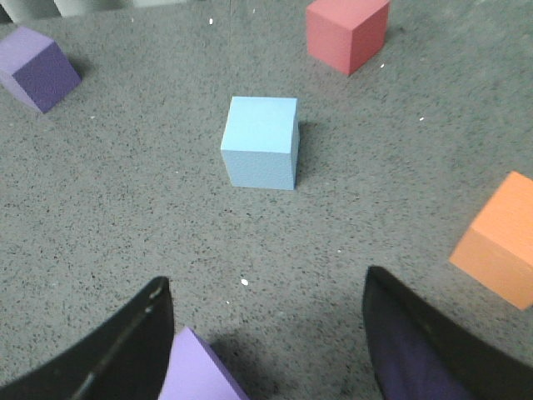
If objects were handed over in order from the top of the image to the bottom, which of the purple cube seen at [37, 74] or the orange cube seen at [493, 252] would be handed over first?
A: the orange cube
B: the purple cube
B

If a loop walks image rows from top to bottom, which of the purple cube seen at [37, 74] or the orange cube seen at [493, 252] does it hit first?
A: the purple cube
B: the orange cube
A

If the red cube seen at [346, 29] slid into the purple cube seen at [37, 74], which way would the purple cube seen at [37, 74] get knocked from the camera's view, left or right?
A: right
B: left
B

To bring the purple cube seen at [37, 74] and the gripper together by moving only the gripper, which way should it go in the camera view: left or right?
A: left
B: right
A

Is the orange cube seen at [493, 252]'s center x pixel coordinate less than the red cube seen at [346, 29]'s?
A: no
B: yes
A

